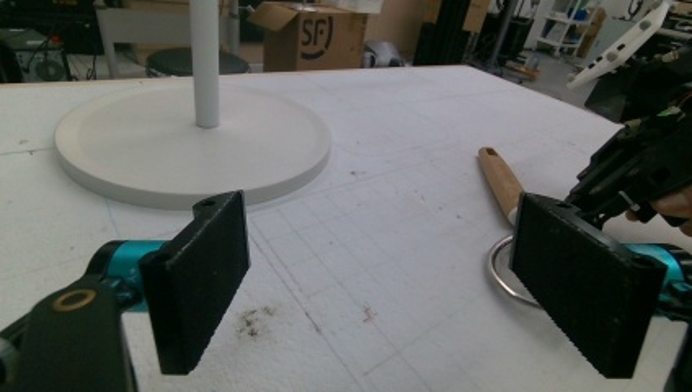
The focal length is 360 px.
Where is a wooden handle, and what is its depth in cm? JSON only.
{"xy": [503, 182], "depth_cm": 29.1}
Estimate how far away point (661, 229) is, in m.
0.301
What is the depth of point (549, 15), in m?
4.425
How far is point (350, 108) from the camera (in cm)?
41.3
